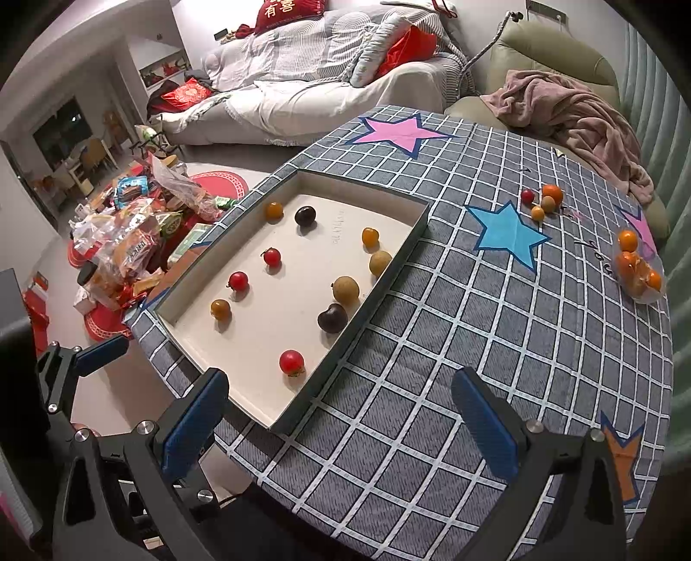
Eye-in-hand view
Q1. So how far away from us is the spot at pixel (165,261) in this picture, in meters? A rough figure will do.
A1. 0.59

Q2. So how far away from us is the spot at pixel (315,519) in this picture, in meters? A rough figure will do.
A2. 0.16

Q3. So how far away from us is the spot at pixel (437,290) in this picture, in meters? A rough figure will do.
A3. 0.26

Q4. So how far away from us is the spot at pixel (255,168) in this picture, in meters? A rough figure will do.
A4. 1.53

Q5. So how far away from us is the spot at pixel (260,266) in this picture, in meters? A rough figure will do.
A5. 0.31

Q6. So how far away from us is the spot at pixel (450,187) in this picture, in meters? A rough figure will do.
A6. 0.35

